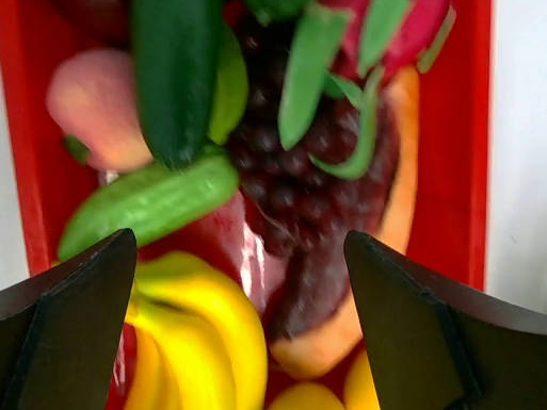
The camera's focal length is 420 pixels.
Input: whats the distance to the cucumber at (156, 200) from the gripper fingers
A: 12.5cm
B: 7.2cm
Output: A
